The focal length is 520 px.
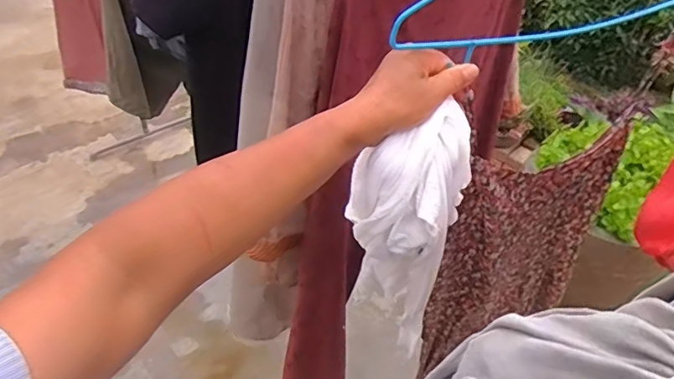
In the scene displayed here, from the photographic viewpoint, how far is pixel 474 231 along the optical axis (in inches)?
25.81

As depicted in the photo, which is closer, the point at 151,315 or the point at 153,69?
the point at 151,315

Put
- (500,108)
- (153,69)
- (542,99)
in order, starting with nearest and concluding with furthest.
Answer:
(500,108) → (153,69) → (542,99)

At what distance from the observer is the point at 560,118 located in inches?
88.80

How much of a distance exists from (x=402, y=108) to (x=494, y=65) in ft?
1.50

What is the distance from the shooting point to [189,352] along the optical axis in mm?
1648

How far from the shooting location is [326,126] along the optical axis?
40.4 cm

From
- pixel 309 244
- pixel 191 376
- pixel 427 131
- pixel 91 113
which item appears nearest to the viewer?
pixel 427 131

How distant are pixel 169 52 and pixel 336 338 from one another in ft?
2.71

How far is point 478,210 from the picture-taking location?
0.63 meters

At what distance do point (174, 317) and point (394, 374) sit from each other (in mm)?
792

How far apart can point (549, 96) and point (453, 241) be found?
187.4 centimetres

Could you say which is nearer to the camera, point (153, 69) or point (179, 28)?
point (179, 28)

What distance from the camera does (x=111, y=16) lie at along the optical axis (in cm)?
129.0

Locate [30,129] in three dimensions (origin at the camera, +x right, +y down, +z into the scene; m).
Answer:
(-1.462, -0.286, 2.496)

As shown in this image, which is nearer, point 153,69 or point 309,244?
point 309,244

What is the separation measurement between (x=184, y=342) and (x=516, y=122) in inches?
59.21

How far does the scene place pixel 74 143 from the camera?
2.46 metres

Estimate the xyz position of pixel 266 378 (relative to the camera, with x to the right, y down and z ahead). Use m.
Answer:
(-0.214, 0.572, 1.583)

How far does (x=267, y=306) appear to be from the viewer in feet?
2.96

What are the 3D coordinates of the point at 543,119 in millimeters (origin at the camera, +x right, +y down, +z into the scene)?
(884, -299, 2237)

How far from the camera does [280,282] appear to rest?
2.709 ft

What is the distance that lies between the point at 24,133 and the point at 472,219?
8.101 feet
